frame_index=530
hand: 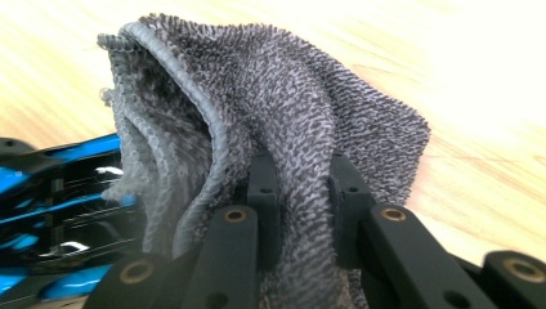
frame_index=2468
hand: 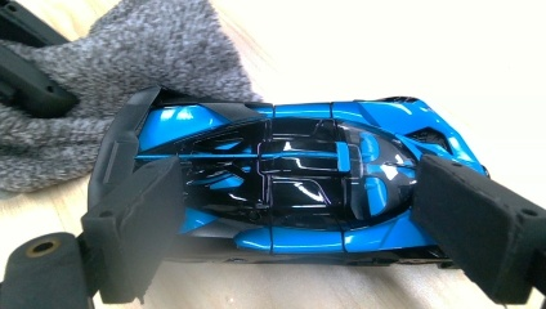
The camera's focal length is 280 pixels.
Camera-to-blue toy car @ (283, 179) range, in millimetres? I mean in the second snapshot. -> approx. 95 millimeters
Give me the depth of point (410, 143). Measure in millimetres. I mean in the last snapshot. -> approx. 112 millimeters
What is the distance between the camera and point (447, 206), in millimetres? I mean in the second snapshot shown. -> approx. 74 millimeters
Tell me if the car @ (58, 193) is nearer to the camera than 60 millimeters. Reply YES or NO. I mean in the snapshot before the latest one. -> NO
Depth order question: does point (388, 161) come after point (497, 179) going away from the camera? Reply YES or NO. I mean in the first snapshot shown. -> NO
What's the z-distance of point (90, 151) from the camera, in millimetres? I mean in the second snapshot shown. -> approx. 131 millimeters
